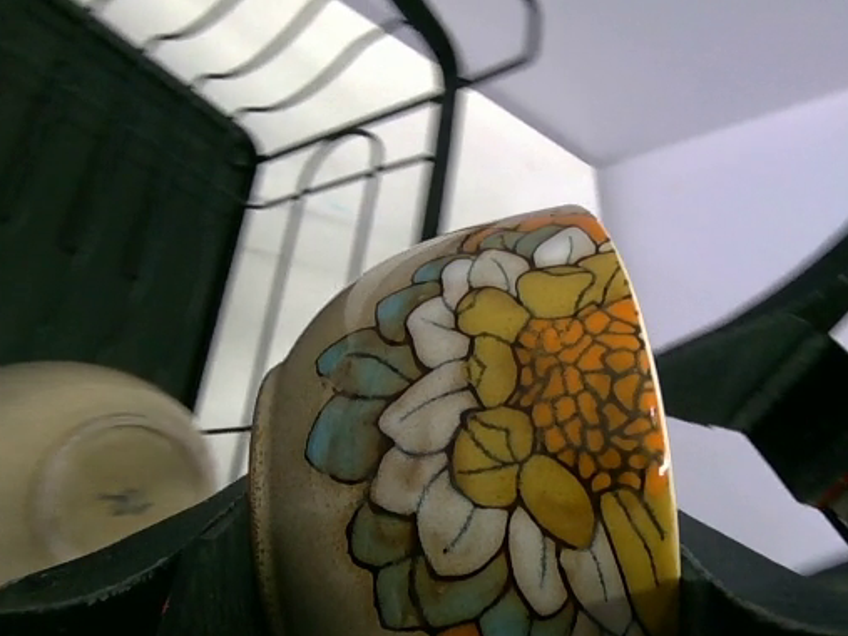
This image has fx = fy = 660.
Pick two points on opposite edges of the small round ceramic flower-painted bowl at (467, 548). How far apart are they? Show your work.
True span ≈ 6.3 cm
Edge pixels: (254, 521), (671, 489)
Span in the image = √((671 - 254)² + (521 - 489)²) = 418 px
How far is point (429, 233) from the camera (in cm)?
29.3
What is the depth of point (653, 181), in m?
0.93
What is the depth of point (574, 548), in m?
0.09
